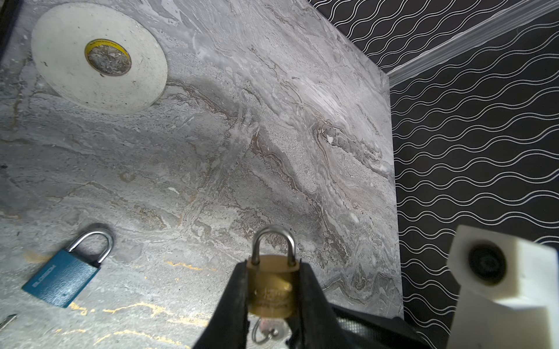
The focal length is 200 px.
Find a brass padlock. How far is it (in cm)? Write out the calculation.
Pixel: (272, 269)
Opposite edges: (247, 270), (298, 272)
Size in pixels = √((298 - 247)² + (272 - 270)²) = 51 px
Real size ≈ 2.2 cm
Distance from the camera = focal length × real size / size in pixels = 200 × 2.2 / 51 = 8.6 cm
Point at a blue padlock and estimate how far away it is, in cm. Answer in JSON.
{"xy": [65, 275], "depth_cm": 17.7}
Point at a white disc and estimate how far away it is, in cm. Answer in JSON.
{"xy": [72, 24], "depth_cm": 20.9}
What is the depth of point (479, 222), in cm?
45.3
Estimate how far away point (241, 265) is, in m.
0.09
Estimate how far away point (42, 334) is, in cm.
17.4
